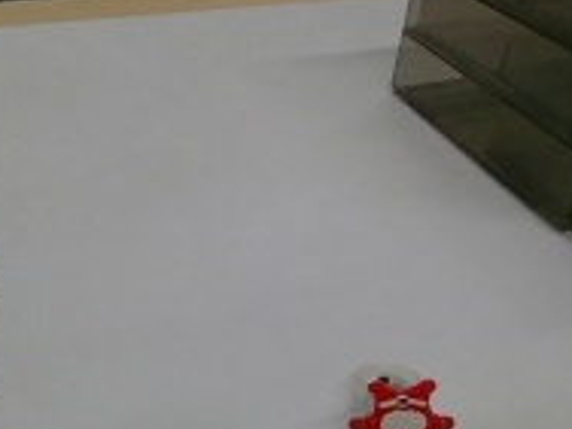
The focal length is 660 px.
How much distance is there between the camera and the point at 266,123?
0.338 metres

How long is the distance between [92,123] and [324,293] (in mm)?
154

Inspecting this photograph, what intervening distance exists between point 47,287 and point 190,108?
14.2cm

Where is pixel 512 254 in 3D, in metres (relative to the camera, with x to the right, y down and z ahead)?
(0.092, 0.016, 0.272)

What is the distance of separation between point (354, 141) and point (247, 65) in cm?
9.5

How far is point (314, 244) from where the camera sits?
0.867 ft

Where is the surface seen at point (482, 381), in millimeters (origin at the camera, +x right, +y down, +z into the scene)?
(64, 55, 217)

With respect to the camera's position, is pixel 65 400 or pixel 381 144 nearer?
pixel 65 400

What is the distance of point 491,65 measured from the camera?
0.307 metres

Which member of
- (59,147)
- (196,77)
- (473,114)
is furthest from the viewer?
(196,77)

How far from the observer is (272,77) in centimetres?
38.1

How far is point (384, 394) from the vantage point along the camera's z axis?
18.3 cm

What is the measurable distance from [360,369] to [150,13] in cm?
31.1

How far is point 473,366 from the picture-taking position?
22.2 centimetres

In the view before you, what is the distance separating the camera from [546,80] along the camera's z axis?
0.280 m

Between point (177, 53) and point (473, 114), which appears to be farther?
point (177, 53)

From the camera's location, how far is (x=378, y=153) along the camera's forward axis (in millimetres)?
325
